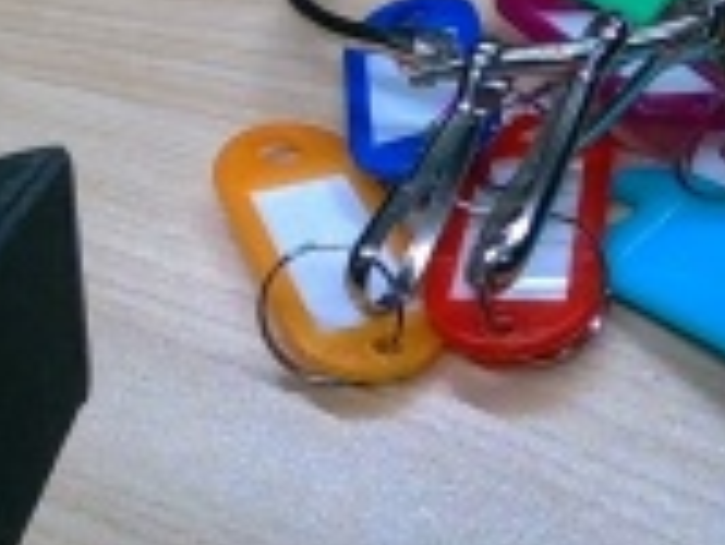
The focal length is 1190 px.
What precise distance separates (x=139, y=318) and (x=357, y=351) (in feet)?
0.107

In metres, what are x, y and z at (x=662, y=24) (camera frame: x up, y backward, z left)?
(0.031, -0.144, -0.037)

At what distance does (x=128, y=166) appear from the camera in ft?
0.586

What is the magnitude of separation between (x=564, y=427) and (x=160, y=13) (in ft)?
0.342

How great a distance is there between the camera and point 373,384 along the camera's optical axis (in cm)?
14.8

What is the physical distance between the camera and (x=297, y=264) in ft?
0.495

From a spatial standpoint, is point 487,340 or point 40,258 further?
point 487,340

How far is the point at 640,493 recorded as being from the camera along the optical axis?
0.135 meters

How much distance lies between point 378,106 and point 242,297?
0.108 feet

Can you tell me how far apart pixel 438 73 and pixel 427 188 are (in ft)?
0.053

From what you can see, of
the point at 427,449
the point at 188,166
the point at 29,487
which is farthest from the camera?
the point at 188,166

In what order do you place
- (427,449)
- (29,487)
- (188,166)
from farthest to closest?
1. (188,166)
2. (427,449)
3. (29,487)

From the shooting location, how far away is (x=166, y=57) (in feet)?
0.636

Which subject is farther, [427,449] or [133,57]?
[133,57]

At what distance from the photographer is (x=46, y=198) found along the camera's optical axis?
9.4 centimetres

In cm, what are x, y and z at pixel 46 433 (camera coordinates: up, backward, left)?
(-1.2, -9.5, 2.5)

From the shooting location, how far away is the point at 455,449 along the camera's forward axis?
14.1cm

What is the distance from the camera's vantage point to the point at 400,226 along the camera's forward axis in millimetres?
149

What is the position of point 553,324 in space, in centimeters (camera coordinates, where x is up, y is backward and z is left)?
(-0.6, -14.2, -2.3)

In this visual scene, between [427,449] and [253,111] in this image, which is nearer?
[427,449]

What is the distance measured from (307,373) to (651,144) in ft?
0.182

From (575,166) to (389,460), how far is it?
47 mm

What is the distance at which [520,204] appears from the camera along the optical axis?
0.476ft
